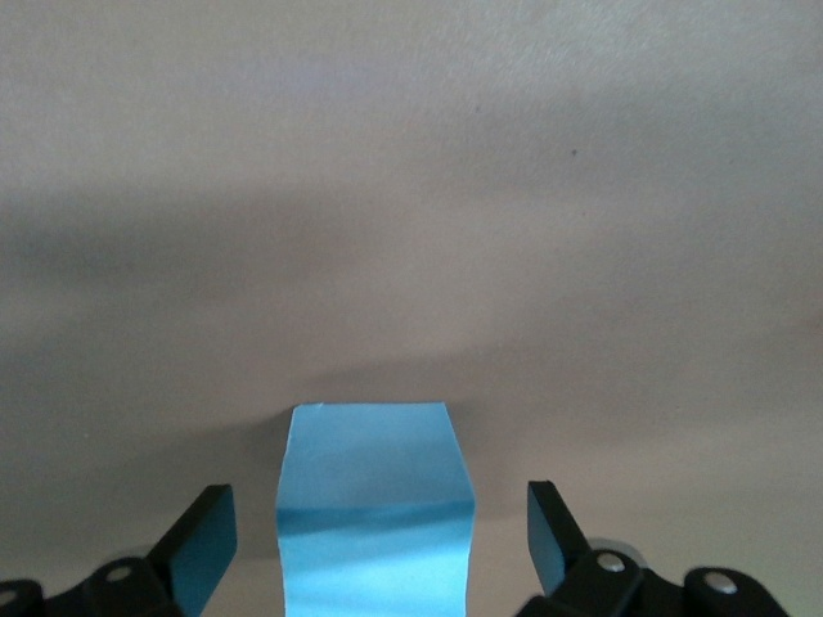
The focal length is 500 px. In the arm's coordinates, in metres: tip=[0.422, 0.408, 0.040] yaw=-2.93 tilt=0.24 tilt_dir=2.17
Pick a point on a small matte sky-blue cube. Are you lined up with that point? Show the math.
Small matte sky-blue cube: pixel (373, 513)
Going straight down, the gripper lands at: (381, 491)
Gap right in the picture ≈ -0.004 m
Gap up in the picture ≈ 0.007 m (as if seen from straight overhead; perspective puts the point's pixel below the landing spot)
Picture right, in the arm's axes = (cos(yaw), sin(yaw)) = (cos(-2.93), sin(-2.93)) = (-0.978, -0.210)
Picture up, in the arm's axes = (-sin(yaw), cos(yaw)) = (0.210, -0.978)
Move = gap right × picture right + gap up × picture up = -0.004 × (-0.978, -0.210) + 0.007 × (0.210, -0.978) = (0.005, -0.006) m
Goal = tip + move = (0.422, 0.408) + (0.005, -0.006) = (0.427, 0.402) m
Distance to move = √(0.005² + (-0.006)²) = 0.008 m
Lined up (within 0.02 m)? 0.008 < 0.02, so yes
